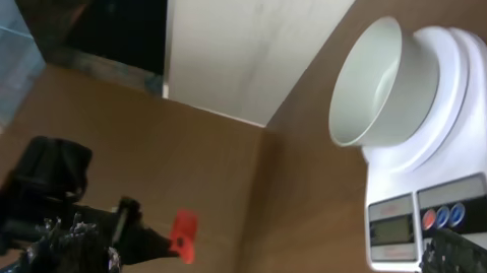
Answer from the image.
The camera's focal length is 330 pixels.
### How far does the hand have to reach forward to get level with the scale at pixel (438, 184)?
[A] 267mm
[B] 76mm
[C] 143mm
[D] 499mm
[C]

### quick check: the scale left or right of the tool tip
[A] right
[B] left
[A]

